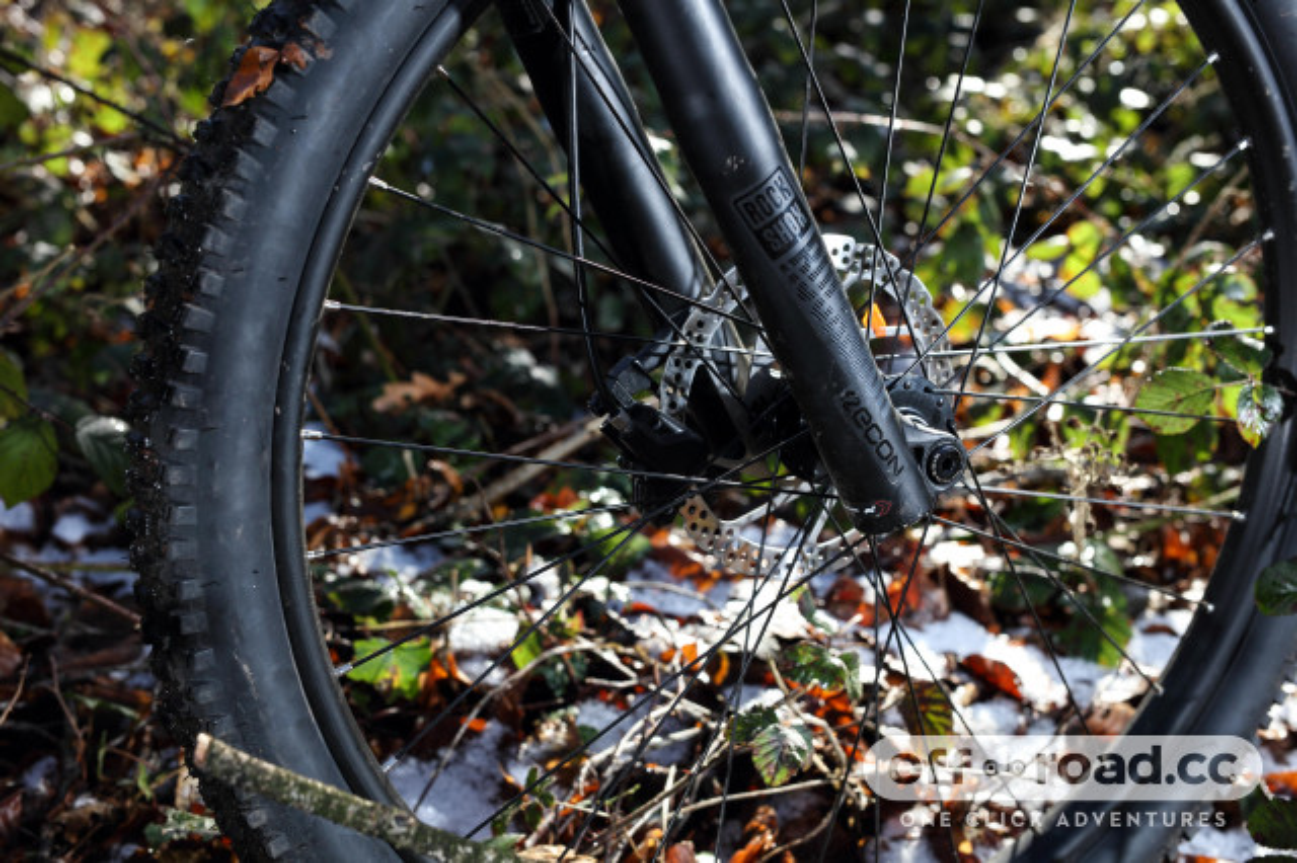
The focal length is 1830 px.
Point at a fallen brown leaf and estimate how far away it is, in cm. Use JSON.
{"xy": [416, 391], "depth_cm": 125.2}
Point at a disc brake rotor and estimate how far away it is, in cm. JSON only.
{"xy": [760, 367], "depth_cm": 92.8}
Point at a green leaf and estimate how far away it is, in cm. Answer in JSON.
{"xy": [1099, 624], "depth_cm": 105.3}
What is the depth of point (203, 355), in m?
0.766
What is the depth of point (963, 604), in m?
1.162
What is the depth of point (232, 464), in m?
0.775
